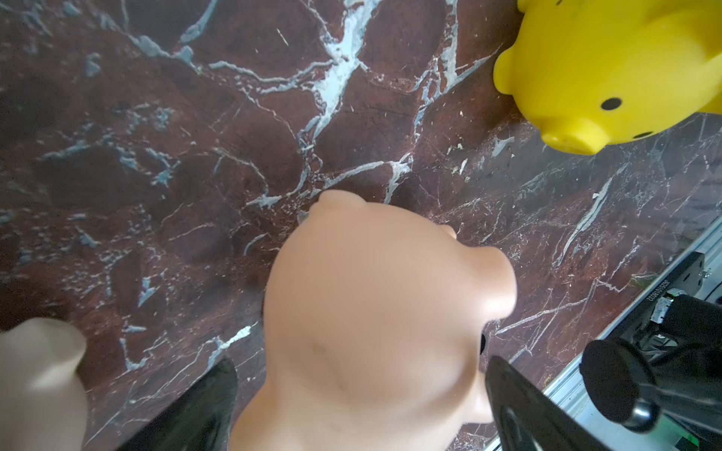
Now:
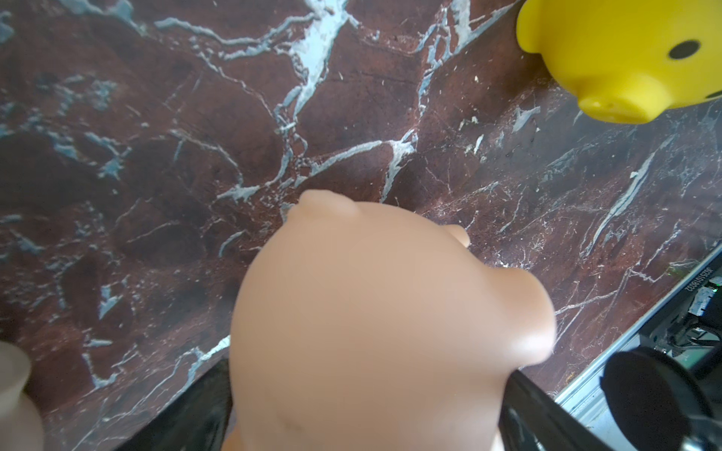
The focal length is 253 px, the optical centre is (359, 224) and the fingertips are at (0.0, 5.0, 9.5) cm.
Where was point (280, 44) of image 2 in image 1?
[305, 83]
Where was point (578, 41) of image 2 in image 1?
[537, 90]
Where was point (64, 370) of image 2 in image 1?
[103, 353]
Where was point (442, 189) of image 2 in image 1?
[433, 204]
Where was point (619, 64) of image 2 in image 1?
[568, 109]
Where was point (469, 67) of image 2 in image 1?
[455, 104]
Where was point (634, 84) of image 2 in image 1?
[580, 126]
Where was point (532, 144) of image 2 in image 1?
[508, 167]
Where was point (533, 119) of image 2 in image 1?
[508, 147]
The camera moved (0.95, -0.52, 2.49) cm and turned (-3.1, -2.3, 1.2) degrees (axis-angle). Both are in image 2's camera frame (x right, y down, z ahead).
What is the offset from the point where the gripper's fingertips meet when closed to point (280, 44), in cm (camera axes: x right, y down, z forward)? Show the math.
Same point in image 1: (305, 83)
Lens distortion: small
Corrected for the turn = (305, 83) rotated by (3.1, 2.3, -1.2) degrees = (311, 67)
Shift in x = 311 - 280 = 31 px
Pixels from centre = 311 - 359 = -48 px
Depth = (focal length × move right - pixels from centre × move ahead) / shift = (253 × 0.95 - (-48) × 2.49) / 31 = (240.35 - (-119.52)) / 31 = 359.87 / 31 = 11.6 cm
Right of the camera ≈ -3.6 cm
Down from the camera ≈ -7.7 cm
Offset = (right, down, depth) - fingertips = (-3.6, -7.7, 11.6) - (0.0, 5.0, 9.5) = (-3.6, -12.7, 2.1) cm
Between the fingers? no
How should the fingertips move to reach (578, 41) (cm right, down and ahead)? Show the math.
Same point in image 1: (537, 90)
Lens distortion: small
Corrected for the turn = (537, 90) rotated by (3.1, 2.3, -1.2) degrees = (556, 63)
Shift in x = 556 - 578 = -22 px
Pixels from centre = 556 - 359 = 197 px
Depth = (focal length × move right - pixels from centre × move ahead) / shift = (253 × 0.95 - 197 × 2.49) / (-22) = (240.35 - 490.53) / (-22) = -250.18 / (-22) = 11.4 cm
Right of the camera ≈ 9.9 cm
Down from the camera ≈ -7.8 cm
Offset = (right, down, depth) - fingertips = (9.9, -7.8, 11.4) - (0.0, 5.0, 9.5) = (9.9, -12.8, 1.9) cm
Between the fingers? no
